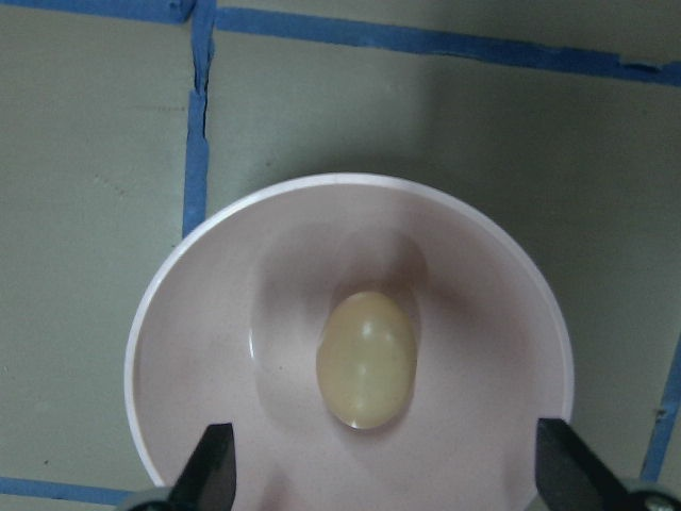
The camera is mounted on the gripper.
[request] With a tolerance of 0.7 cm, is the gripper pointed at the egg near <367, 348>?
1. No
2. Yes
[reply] 1
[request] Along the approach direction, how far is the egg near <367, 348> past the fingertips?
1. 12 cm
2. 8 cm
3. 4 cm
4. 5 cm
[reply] 3
